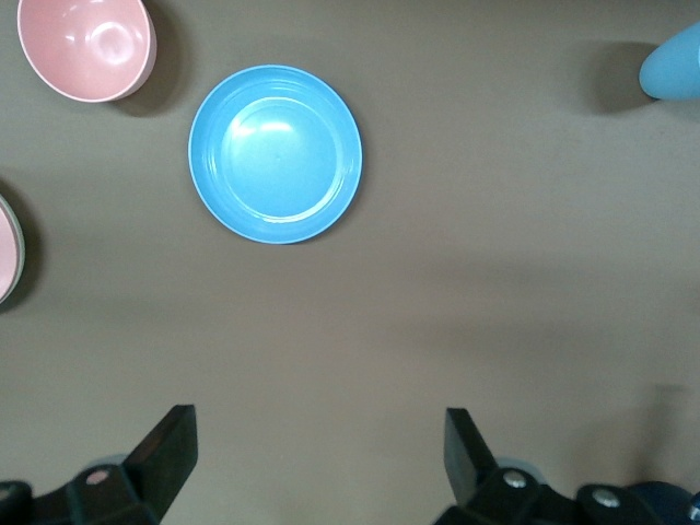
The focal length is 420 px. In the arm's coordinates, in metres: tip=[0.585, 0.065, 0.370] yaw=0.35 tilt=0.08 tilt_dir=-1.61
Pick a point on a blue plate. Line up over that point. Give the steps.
Blue plate: at (276, 148)
Spot straight below the gripper: (349, 256)
Error right in the picture ~ -0.084 m
Error up in the picture ~ 0.132 m
Picture right, in the arm's axes = (cos(yaw), sin(yaw)) = (cos(0.35), sin(0.35)) = (0.939, 0.343)
Picture up, in the arm's axes = (-sin(yaw), cos(yaw)) = (-0.343, 0.939)
Move = error right * picture right + error up * picture up = -0.084 * (0.939, 0.343) + 0.132 * (-0.343, 0.939) = (-0.124, 0.095) m
New position = tip + move = (0.585, 0.065) + (-0.124, 0.095) = (0.461, 0.160) m
Length of the move = sqrt((-0.124)**2 + 0.095**2) = 0.156 m
Lined up to begin with (within 0.02 m)? 0.156 >= 0.02, so no
